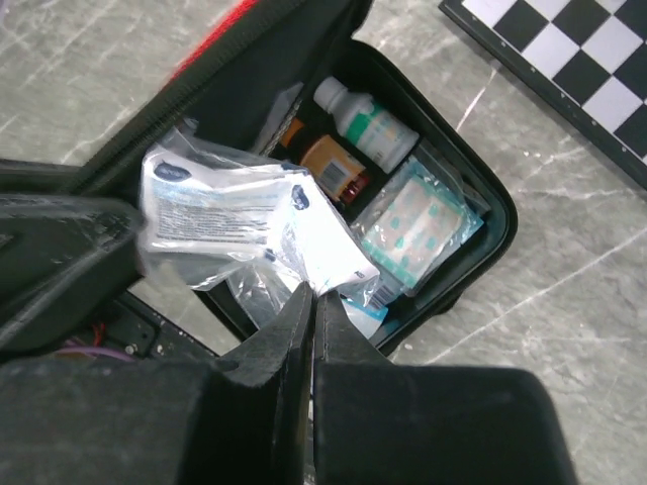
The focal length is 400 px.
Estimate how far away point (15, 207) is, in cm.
11.8
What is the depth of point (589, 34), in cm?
34.6
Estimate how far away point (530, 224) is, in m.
0.39
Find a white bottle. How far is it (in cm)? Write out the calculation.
Location: (365, 123)
Opposite edges: (320, 84), (405, 156)
Apparent size = √((405 - 320)² + (156 - 84)²) = 111 px
True size ≈ 10.5 cm
Depth = focal length × true size / apparent size = 400 × 10.5 / 111 = 37.8 cm
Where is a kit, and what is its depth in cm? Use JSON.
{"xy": [389, 164], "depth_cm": 36.2}
